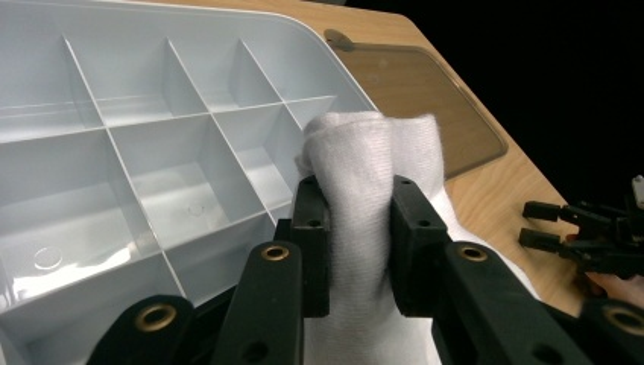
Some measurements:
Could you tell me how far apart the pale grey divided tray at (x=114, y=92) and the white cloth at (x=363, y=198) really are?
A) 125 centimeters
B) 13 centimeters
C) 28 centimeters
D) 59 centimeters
C

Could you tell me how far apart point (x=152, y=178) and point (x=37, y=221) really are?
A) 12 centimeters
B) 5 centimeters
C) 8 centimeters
C

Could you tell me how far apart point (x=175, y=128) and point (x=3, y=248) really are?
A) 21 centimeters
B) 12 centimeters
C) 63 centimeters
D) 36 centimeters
B

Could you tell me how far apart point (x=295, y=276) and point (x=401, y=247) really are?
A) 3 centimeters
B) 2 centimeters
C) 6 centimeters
A

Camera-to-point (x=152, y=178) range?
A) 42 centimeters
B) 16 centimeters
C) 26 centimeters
C

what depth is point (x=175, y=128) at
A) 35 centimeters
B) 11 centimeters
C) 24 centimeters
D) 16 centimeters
C

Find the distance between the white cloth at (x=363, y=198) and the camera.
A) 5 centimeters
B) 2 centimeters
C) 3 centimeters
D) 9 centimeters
D

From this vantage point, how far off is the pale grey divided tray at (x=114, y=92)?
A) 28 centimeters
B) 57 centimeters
A

